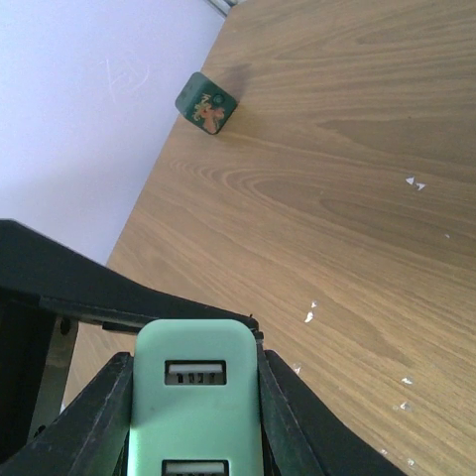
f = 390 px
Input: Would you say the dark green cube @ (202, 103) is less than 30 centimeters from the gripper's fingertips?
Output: nope
